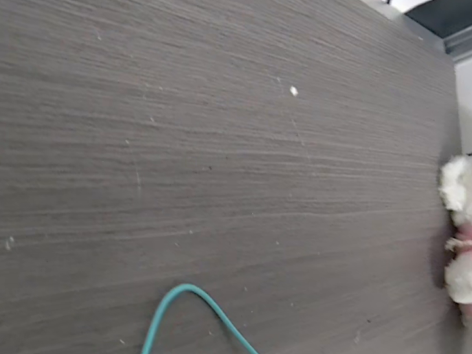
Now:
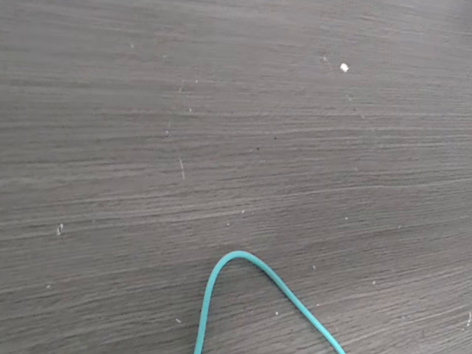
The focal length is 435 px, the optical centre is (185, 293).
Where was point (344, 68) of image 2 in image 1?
[293, 91]
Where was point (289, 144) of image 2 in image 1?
[237, 165]
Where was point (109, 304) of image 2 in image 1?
[56, 325]
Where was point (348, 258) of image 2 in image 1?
[273, 281]
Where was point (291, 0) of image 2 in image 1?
[255, 10]
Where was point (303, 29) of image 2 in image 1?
[263, 44]
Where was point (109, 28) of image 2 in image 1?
[76, 12]
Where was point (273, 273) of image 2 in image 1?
[212, 301]
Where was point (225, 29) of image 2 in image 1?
[192, 32]
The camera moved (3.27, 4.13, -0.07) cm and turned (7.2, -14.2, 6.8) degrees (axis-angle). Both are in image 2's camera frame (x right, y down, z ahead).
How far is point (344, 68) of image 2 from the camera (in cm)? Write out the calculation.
Match in image 1: (293, 91)
Lens distortion: small, but non-square pixels can throw off triangulation
Estimated depth: about 34.5 cm
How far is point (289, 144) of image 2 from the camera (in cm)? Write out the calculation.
Match in image 1: (237, 165)
Lens distortion: small, but non-square pixels can throw off triangulation
Estimated depth: about 30.0 cm
